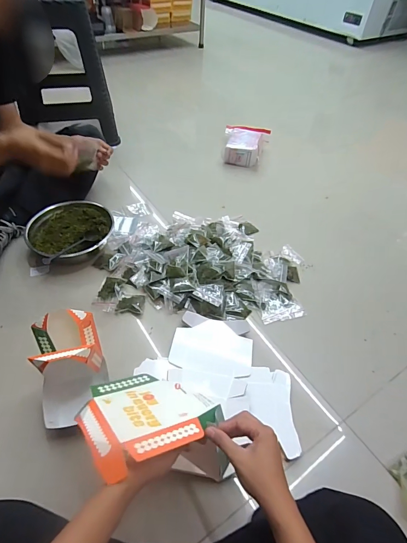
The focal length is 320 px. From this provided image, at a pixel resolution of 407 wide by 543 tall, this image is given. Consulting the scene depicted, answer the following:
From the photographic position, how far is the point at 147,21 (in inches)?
83.95

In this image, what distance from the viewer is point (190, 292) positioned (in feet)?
2.60

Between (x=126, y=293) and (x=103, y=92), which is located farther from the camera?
(x=103, y=92)

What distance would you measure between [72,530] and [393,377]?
0.67 metres

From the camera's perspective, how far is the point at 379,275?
840 millimetres

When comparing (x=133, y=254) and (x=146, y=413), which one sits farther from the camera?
(x=133, y=254)

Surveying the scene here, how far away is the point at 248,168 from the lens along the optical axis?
130.0 cm

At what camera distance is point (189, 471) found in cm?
54.3

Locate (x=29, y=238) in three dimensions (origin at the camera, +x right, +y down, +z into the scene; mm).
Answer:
(-467, -89, 863)

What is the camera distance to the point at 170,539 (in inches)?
19.85

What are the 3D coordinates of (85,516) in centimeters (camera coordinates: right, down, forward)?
(-12.3, 25.5, 33.5)

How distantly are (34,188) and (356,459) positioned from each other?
108.2 cm

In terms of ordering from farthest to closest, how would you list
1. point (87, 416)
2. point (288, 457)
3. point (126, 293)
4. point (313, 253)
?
point (313, 253) → point (126, 293) → point (288, 457) → point (87, 416)

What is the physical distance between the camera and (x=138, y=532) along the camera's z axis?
1.633ft

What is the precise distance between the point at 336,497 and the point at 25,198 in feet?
3.34

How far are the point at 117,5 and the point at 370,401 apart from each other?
274.9cm

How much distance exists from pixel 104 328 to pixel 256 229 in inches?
21.68

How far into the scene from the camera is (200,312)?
77.9 centimetres

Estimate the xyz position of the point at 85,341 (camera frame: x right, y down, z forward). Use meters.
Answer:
(-0.224, 0.133, 0.610)

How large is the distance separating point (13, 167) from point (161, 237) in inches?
19.20

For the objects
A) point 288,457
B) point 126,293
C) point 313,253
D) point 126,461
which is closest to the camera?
point 126,461

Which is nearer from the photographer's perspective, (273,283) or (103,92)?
(273,283)

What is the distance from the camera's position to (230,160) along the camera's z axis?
4.182 feet
